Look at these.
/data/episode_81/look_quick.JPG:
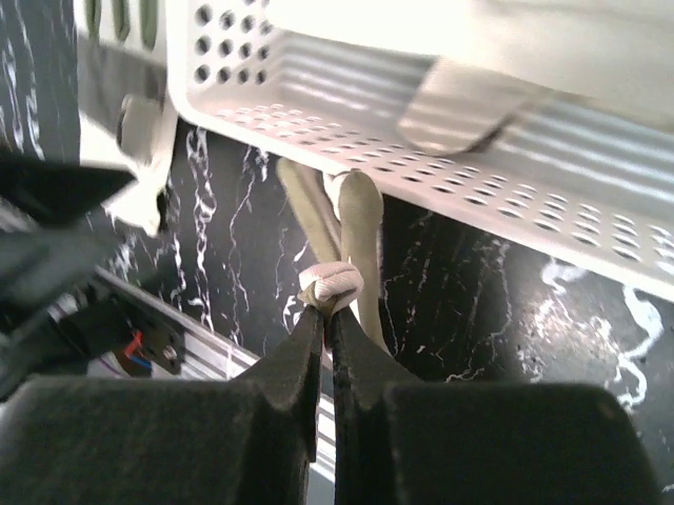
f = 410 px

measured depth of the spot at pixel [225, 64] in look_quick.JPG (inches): 9.5
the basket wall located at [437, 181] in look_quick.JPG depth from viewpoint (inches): 7.5
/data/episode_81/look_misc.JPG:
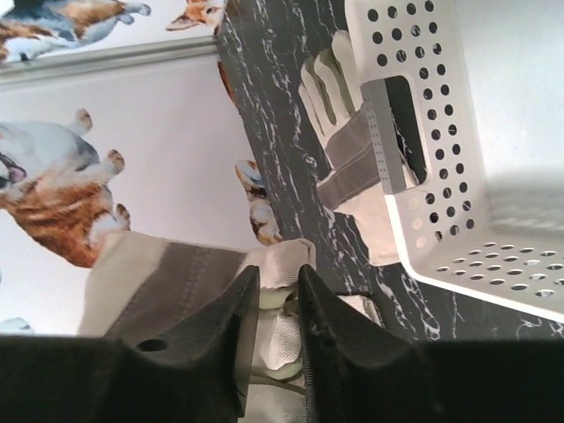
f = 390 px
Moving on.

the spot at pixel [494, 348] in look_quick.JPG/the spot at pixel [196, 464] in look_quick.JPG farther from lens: spot at pixel [494, 348] in look_quick.JPG
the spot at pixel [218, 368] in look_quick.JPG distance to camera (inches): 17.3
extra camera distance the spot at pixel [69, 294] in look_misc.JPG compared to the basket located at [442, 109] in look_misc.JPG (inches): 16.8
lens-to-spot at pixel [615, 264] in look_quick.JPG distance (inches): 5.7
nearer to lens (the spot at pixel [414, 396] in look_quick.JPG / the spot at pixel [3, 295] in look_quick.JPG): spot at pixel [414, 396] in look_quick.JPG
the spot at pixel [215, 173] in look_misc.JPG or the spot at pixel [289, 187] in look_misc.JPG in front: spot at pixel [289, 187] in look_misc.JPG
